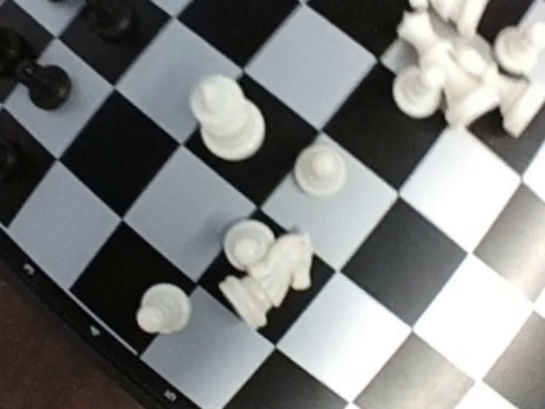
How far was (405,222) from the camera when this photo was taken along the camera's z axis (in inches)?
6.38

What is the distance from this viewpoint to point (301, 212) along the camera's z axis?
16.3cm

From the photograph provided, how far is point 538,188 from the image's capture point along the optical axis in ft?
0.529

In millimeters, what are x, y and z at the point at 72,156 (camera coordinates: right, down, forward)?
(-68, -16, 166)

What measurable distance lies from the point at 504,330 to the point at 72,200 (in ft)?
0.501

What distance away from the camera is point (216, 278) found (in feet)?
0.534

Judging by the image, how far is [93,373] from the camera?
0.587ft

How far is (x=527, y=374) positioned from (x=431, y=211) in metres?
0.069

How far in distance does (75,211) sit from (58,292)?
0.093ft

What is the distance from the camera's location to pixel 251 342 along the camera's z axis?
0.162m

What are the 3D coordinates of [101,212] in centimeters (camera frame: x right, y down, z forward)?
(-5.7, 0.3, 16.5)

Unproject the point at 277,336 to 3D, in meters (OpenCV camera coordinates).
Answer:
(0.001, 0.042, 0.162)

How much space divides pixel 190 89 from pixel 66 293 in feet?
0.266

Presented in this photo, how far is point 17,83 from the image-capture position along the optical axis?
167 millimetres

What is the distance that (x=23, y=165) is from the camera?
0.166 m

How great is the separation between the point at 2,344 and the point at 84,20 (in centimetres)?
12.8

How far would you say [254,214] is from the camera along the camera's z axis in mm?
163

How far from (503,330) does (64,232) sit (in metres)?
0.152
